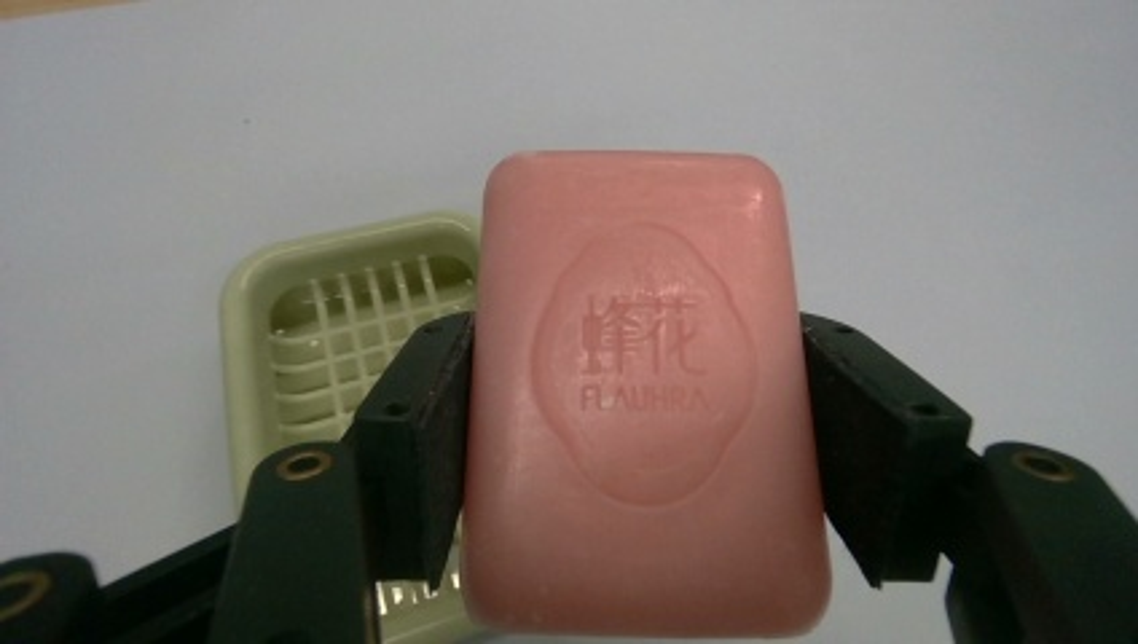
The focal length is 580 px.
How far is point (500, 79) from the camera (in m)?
0.26
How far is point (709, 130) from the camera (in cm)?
26.3
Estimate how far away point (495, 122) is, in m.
0.25
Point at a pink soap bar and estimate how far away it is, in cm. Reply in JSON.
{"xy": [642, 521], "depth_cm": 7.0}
